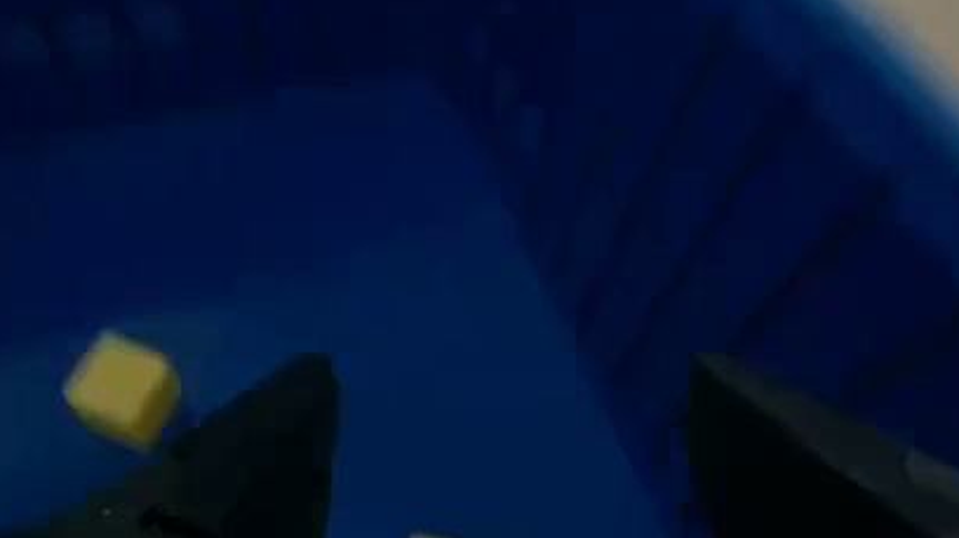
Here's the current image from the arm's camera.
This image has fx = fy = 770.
Hey, can you tell me whether the blue bin at pixel <412, 99> is closer to the camera or farther from it than the yellow cube at pixel <125, 381>?
A. farther
B. closer
Answer: A
Is the yellow cube at pixel <125, 381> less wide than 8 centimetres?
A. No
B. Yes
Answer: B
As seen in the frame, should the blue bin at pixel <412, 99> be carried up or down to reach the yellow cube at pixel <125, 381>?
A. down
B. up
Answer: A
quick one: does the blue bin at pixel <412, 99> move right or left to get to the yellow cube at pixel <125, 381>?
A. right
B. left
Answer: B
